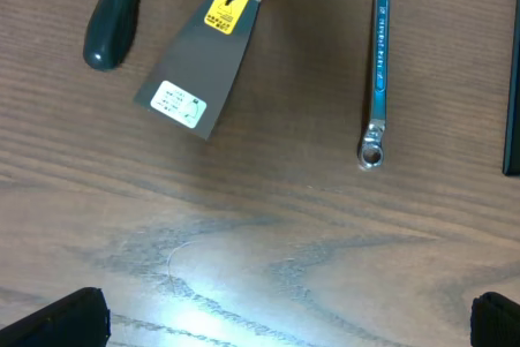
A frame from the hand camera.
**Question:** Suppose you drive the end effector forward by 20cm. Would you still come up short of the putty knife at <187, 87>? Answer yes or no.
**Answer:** No

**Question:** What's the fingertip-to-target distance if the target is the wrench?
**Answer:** 16.4cm

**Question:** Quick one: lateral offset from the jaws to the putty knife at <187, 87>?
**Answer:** Left: 6.3cm

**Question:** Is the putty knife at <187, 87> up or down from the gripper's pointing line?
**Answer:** Up

